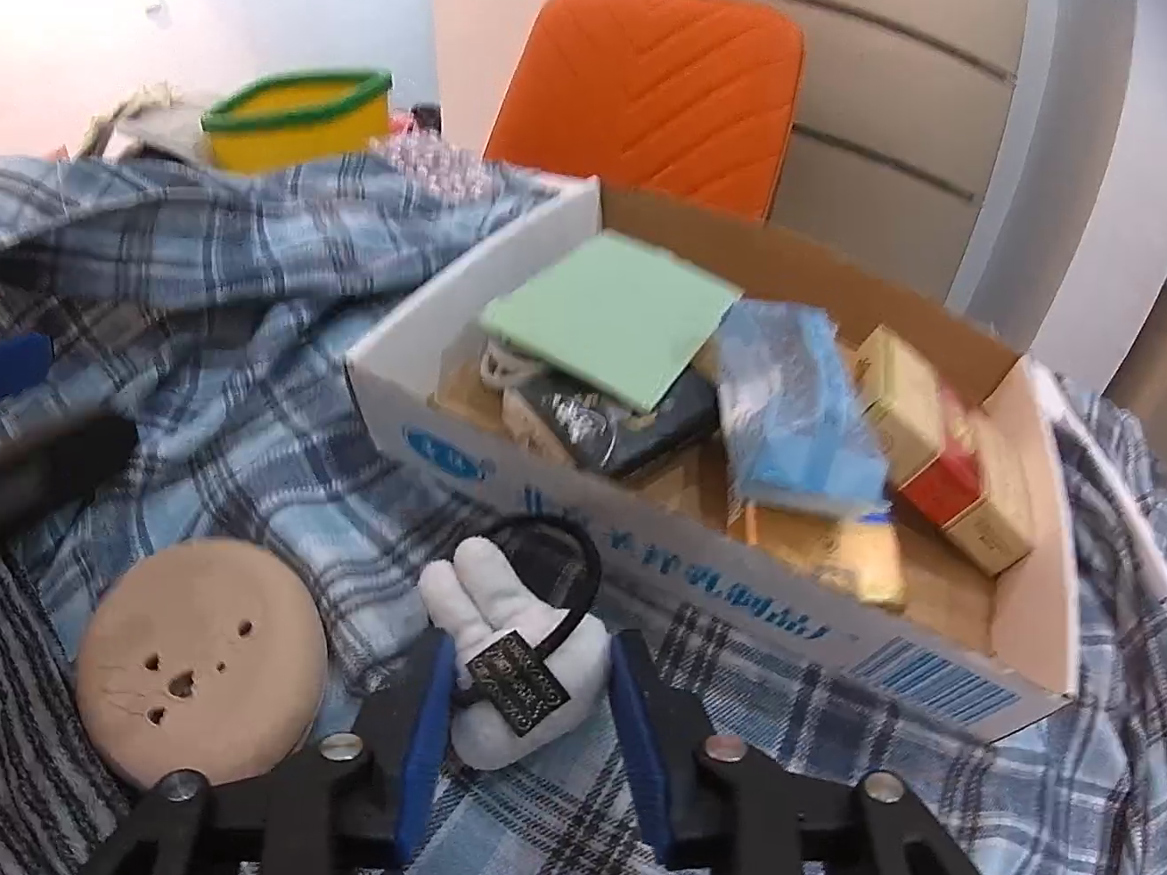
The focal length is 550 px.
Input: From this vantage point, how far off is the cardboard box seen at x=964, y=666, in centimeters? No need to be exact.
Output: 10 cm
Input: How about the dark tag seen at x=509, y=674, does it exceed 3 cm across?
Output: nope
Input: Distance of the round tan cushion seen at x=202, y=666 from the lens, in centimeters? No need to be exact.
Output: 12 cm
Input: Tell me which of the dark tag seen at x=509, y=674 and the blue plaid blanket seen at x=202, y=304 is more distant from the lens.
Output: the blue plaid blanket
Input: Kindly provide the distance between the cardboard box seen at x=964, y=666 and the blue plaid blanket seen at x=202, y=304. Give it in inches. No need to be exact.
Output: 12 in
